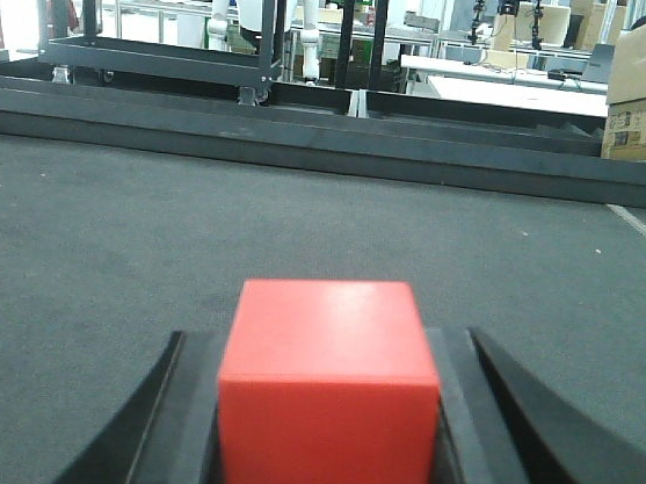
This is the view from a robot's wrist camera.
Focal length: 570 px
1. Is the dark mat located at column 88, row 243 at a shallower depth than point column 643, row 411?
nope
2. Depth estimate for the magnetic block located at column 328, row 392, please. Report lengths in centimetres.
8.5 centimetres
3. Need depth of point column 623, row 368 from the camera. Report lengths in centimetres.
54.3 centimetres
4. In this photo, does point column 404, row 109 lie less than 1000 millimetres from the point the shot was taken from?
nope
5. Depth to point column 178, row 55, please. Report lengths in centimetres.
182.9 centimetres
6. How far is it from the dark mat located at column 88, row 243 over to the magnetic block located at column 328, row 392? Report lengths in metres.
0.648 metres
